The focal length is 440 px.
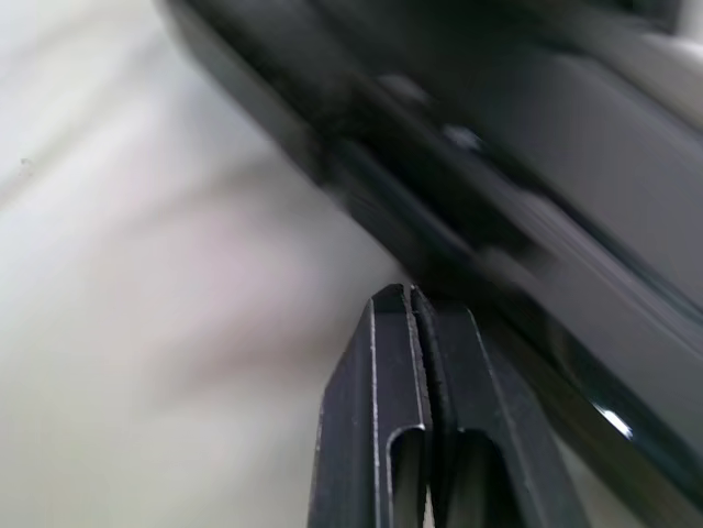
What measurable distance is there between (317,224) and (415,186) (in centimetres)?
3.6

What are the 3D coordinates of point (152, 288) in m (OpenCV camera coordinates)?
(-0.047, 0.006, 0.104)

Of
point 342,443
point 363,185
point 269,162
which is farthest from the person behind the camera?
point 269,162

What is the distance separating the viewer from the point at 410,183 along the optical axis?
8.0 cm

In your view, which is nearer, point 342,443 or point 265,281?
point 342,443

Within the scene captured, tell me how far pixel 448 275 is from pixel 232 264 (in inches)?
2.10

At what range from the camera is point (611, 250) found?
0.230 feet

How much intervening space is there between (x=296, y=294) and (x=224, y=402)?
28 millimetres

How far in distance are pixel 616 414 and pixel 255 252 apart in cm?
8.0

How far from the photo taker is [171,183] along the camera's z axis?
0.375 ft

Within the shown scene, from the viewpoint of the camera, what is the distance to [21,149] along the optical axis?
4.73 inches

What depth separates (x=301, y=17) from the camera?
9.0 centimetres

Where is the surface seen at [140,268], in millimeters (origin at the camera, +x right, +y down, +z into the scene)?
(-51, 1, 106)

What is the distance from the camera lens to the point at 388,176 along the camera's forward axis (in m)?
0.081

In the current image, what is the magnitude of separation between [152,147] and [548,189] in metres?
0.100

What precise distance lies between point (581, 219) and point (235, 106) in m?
0.092

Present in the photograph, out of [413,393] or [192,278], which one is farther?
[192,278]

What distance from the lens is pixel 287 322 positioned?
0.100 metres

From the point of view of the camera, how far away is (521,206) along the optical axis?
0.072 m

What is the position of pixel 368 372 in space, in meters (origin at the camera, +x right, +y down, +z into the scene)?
(0.003, 0.016, 0.063)

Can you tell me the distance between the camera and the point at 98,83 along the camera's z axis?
12.6 centimetres

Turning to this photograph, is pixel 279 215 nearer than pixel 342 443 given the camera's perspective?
No

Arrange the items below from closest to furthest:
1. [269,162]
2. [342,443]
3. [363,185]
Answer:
[342,443]
[363,185]
[269,162]
